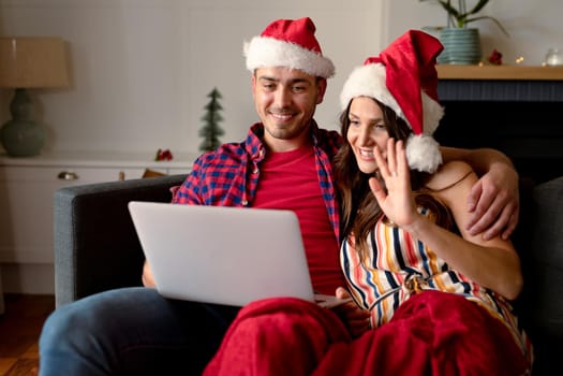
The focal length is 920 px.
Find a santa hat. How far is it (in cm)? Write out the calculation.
Pixel: (405, 91)
Opposite edges: (390, 44), (431, 172)
Apparent size = √((431 - 390)² + (172 - 44)²) = 134 px
True size ≈ 27.8 cm
Distance from the camera = focal length × true size / apparent size = 920 × 27.8 / 134 = 190.9 cm
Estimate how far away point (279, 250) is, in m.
1.675
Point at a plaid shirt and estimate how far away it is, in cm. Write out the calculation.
Pixel: (242, 172)
Opposite edges: (184, 181), (330, 163)
Apparent size = √((330 - 184)² + (181 - 163)²) = 147 px
True size ≈ 35.0 cm
Distance from the camera = focal length × true size / apparent size = 920 × 35.0 / 147 = 219.0 cm
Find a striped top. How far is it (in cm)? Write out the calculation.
Pixel: (411, 275)
Opposite edges: (340, 251), (529, 342)
Apparent size = √((529 - 340)² + (342 - 251)²) = 210 px
True size ≈ 43.1 cm
Distance from the camera = focal length × true size / apparent size = 920 × 43.1 / 210 = 188.8 cm
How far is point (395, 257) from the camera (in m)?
1.901
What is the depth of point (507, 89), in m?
3.049
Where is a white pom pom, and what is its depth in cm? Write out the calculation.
Pixel: (423, 153)
Opposite edges: (411, 134), (434, 171)
Apparent size = √((434 - 411)² + (171 - 134)²) = 44 px
True size ≈ 8.8 cm
Distance from the camera = focal length × true size / apparent size = 920 × 8.8 / 44 = 184.0 cm
